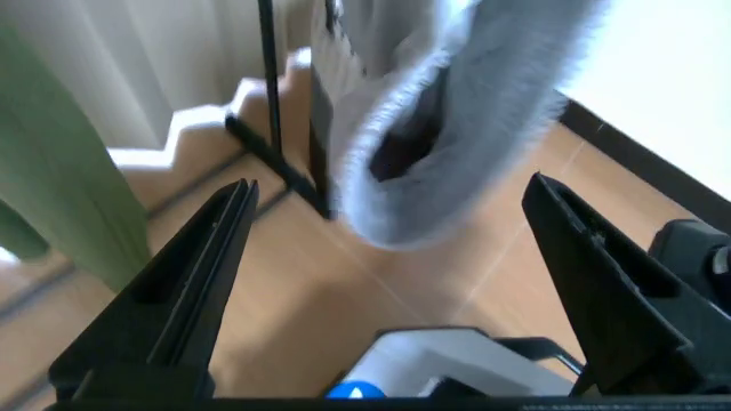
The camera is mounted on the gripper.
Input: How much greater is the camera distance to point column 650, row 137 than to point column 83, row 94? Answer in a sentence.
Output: Point column 650, row 137 sits 22.8cm further back.
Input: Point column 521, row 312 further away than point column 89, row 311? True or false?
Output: true
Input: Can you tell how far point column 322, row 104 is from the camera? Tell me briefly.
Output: Close to 72.0cm.
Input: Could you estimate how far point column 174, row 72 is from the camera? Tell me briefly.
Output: Estimated at 83.2cm.
